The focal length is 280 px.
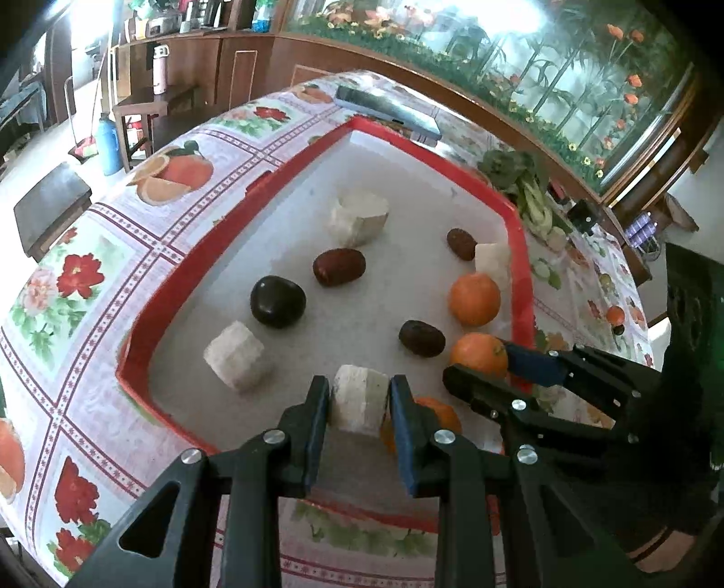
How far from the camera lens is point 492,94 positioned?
0.800m

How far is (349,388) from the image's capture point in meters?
0.107

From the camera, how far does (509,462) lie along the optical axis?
65 millimetres

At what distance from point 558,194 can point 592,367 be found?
48.4 cm

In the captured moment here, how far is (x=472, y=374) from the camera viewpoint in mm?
127

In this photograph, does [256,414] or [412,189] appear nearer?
[256,414]

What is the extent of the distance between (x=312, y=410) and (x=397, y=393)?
0.108 ft

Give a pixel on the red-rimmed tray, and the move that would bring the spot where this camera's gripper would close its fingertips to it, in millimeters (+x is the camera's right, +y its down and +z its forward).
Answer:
[195, 253], offset (-79, -63, -14)

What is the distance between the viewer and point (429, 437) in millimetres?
77

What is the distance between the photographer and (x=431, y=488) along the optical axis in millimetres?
62

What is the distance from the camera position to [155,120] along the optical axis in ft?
2.012

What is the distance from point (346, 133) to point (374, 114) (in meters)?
0.124

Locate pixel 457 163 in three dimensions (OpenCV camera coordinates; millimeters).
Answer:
(135, -200, 320)

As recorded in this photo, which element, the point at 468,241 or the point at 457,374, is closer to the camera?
the point at 457,374

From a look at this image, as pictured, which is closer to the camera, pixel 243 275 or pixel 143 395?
pixel 143 395

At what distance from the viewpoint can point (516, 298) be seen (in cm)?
19.6

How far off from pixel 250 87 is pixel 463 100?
948 mm

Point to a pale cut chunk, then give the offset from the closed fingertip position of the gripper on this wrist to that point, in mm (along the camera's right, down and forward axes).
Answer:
(359, 398), offset (1, -1, -25)

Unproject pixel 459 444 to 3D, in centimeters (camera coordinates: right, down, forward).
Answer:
(3.0, 3.9, 7.1)
